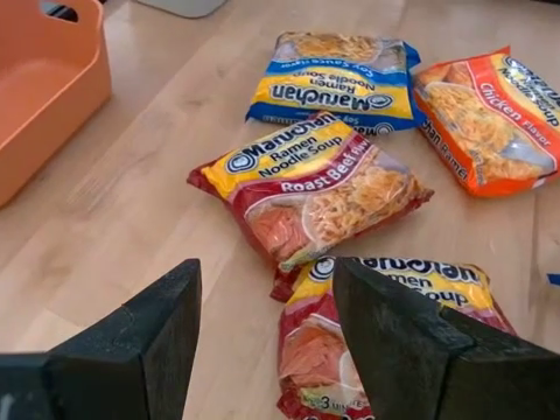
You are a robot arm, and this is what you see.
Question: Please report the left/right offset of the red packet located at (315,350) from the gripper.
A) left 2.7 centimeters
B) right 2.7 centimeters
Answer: B

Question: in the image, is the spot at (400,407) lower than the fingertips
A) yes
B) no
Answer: A

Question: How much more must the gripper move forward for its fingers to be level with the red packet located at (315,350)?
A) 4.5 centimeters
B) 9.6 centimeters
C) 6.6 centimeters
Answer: A

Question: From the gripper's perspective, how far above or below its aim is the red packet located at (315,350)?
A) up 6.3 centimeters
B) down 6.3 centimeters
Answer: B

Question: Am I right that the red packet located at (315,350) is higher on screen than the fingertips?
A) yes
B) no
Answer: B

